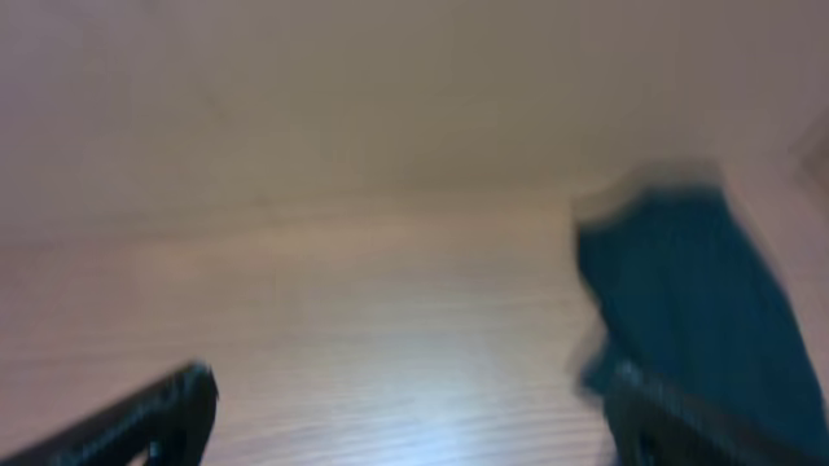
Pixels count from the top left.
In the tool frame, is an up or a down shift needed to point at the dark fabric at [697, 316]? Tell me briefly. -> Move down.
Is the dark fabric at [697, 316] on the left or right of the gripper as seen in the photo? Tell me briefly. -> Right!
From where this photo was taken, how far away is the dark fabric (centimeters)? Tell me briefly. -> I'd say 42.5 cm.
